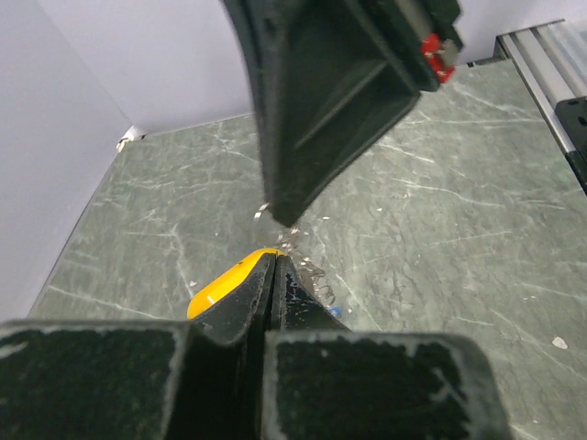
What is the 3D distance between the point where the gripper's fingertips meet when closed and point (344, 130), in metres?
0.062

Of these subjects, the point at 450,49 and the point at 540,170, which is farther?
the point at 540,170

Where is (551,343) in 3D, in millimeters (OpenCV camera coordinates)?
(219, 102, 300)

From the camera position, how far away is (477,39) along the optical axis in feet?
1.894

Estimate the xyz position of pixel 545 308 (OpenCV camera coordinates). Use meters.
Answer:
(0.226, 0.077, 0.317)

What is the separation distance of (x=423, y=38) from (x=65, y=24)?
2.308 feet

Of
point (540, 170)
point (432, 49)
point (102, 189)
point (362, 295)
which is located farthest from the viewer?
point (102, 189)

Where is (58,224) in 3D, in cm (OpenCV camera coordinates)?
(-39.3, 0.3, 59.7)

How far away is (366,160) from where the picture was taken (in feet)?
1.617

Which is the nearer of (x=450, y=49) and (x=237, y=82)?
(x=450, y=49)

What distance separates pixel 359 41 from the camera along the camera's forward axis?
0.428 feet

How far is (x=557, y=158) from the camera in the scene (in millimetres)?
406

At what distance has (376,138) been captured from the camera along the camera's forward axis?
0.503ft

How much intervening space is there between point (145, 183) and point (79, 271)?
0.582 ft

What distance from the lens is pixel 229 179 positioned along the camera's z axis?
1.832 ft

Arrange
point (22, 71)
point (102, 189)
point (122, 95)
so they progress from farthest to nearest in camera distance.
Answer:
point (122, 95) → point (102, 189) → point (22, 71)

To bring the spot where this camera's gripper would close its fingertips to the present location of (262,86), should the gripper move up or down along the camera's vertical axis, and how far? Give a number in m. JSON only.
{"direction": "up", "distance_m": 0.073}

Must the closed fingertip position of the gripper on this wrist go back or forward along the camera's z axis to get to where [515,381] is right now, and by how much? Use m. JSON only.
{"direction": "forward", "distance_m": 0.142}

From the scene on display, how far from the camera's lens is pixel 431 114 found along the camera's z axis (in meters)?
0.511

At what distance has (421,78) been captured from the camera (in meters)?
0.139

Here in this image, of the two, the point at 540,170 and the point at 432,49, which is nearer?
the point at 432,49

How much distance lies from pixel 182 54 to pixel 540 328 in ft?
2.142

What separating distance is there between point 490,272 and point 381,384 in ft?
1.218

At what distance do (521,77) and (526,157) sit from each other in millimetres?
163

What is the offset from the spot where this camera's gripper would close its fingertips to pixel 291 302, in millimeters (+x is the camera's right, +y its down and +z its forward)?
(-2, 2, -54)

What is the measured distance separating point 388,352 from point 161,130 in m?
0.827

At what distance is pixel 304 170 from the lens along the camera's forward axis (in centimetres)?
15.3
